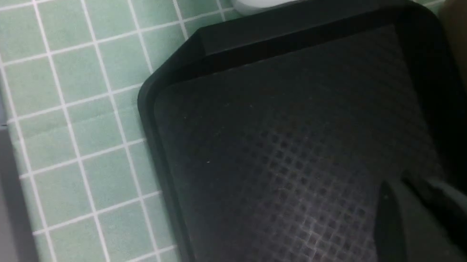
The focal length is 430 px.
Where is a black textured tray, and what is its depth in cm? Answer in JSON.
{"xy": [304, 102], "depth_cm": 41.1}
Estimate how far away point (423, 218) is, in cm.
9.1
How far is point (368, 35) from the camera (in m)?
0.43
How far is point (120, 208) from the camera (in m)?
0.37
